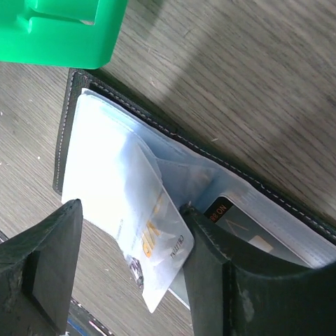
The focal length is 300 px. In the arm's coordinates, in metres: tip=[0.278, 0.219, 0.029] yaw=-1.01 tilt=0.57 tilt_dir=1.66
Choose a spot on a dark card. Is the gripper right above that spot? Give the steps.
Dark card: at (223, 210)
Spot straight below the gripper: (129, 207)
Error right in the picture: about 0.042 m
Error up in the picture: about 0.009 m
Picture right, in the arm's axes = (cos(yaw), sin(yaw)) = (cos(-1.01), sin(-1.01)) = (0.532, -0.847)
Picture up, in the arm's axes = (-sin(yaw), cos(yaw)) = (0.847, 0.532)
Move = error right * picture right + error up * picture up = 0.042 * (0.532, -0.847) + 0.009 * (0.847, 0.532) = (0.030, -0.031) m
Goal = tip + move = (0.278, 0.219) + (0.030, -0.031) = (0.308, 0.188) m
Length of the move = sqrt(0.030^2 + (-0.031)^2) = 0.043 m
Lined up (within 0.02 m)? 0.043 >= 0.02, so no
